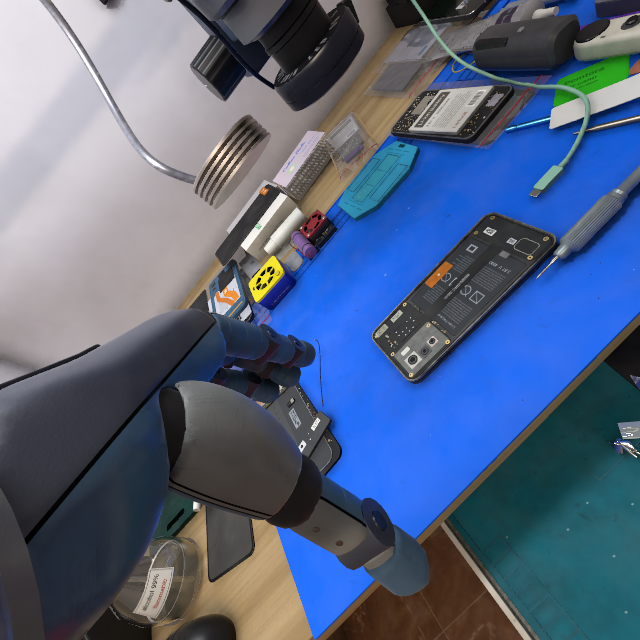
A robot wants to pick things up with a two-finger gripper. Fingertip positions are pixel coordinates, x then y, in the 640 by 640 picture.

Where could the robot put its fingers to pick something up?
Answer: [[258, 305], [295, 265]]

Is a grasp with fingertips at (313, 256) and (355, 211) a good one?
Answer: No

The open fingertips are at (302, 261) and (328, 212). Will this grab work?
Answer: Yes

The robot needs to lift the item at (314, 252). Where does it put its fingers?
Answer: [[296, 257], [336, 215]]

